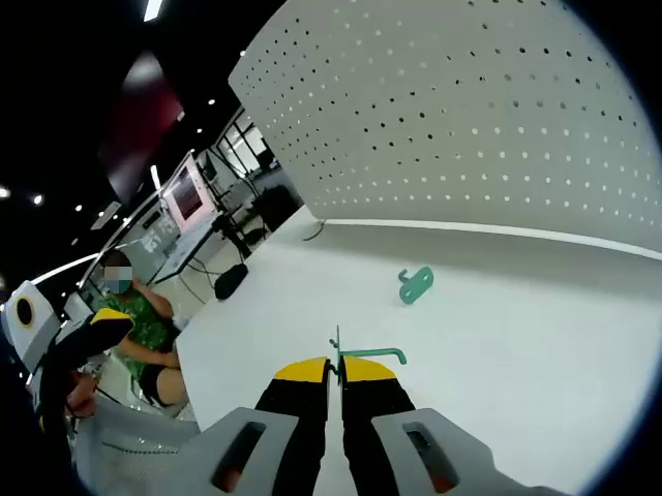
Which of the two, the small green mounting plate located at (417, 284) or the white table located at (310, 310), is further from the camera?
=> The white table
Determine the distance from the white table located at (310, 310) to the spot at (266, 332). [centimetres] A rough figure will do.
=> 7 centimetres
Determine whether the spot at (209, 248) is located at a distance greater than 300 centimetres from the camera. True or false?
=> True
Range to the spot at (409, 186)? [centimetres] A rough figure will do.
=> 26 centimetres
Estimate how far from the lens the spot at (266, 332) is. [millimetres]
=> 285 millimetres
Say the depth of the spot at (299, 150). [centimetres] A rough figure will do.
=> 34 centimetres
